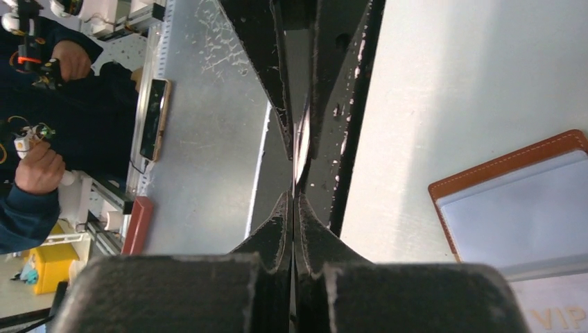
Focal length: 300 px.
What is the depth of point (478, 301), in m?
0.030
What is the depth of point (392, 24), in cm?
28.7
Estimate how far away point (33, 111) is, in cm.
76.2
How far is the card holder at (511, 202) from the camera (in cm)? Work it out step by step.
Physical size ~ 7.6 cm
Opposite edges: (504, 155), (545, 264)
Apparent size = sqrt((545 - 504)**2 + (264 - 155)**2) = 116 px
Distance from the camera = focal length * physical size / apparent size = 300 * 7.6 / 116 = 19.7 cm
